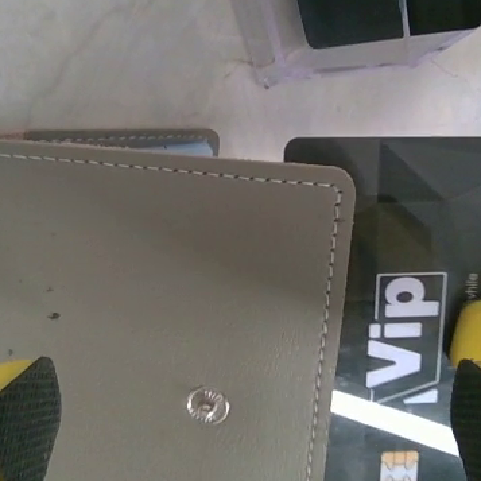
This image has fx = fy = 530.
Along the gripper's forward direction, how far do the fingertips have left to the grey card holder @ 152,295? (Unit: cm)
Answer:
1.4 centimeters
Along the gripper's forward direction, how far do the fingertips have left to the black card? (Unit: cm)
Answer:
2.4 centimeters
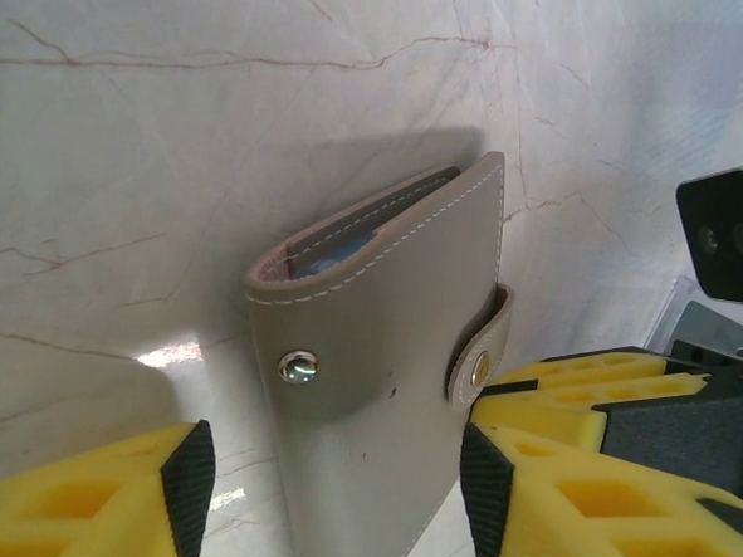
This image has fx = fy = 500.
Along the gripper's forward direction, how far do the fingertips have left to the card holder @ 379,376? (Unit: cm)
Answer:
1.2 centimeters
